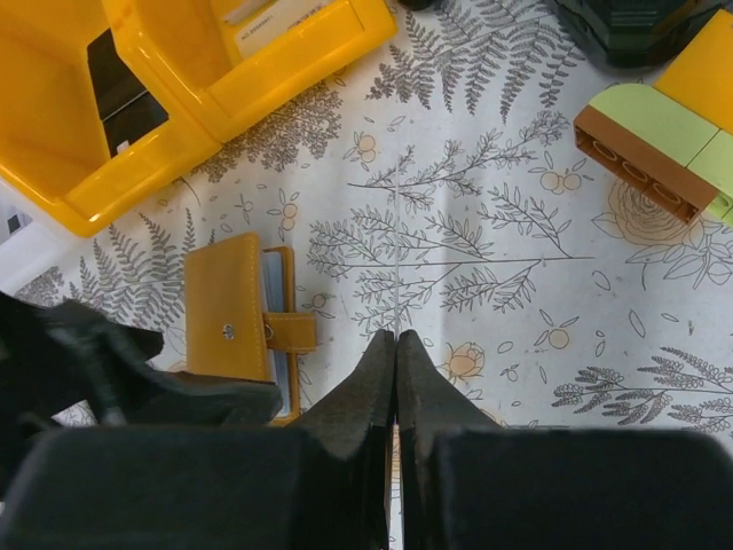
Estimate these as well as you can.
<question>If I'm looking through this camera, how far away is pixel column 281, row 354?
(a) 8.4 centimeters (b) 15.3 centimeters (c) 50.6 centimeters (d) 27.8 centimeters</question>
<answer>d</answer>
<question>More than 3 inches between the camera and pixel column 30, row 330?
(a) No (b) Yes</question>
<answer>b</answer>
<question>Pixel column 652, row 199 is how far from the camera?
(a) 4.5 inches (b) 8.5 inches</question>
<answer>b</answer>
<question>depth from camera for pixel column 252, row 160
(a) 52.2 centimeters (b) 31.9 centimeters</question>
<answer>b</answer>
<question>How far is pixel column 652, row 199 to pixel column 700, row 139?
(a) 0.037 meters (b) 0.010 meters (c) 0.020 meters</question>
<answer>a</answer>
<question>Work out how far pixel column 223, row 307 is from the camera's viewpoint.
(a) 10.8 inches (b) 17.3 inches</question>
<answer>a</answer>
